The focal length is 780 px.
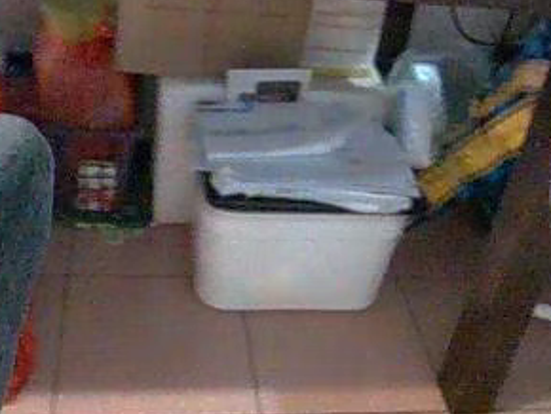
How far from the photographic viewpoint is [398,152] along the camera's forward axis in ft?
3.974

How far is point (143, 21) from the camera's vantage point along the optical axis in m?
1.173

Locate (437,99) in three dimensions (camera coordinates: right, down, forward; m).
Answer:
(0.273, -0.183, 1.302)

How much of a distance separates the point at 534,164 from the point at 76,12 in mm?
730

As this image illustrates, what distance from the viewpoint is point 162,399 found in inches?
43.17

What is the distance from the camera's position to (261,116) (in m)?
1.214

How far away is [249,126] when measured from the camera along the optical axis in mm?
1191

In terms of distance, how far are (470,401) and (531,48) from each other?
1.727 ft

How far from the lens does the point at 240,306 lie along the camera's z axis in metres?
1.260

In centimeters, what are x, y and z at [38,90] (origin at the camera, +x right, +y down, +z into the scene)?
(-39.9, -19.6, 126.7)

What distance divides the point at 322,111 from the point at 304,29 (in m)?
0.136

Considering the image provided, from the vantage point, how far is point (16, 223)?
0.086 meters

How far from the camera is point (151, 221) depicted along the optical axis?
1.387 metres

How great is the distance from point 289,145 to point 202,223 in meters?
0.175

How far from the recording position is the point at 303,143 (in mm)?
1170

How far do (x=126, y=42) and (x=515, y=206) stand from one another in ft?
2.078

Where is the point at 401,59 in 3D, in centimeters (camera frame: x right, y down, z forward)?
(22.9, -27.0, 139.4)

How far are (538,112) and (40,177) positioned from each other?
2.887 feet
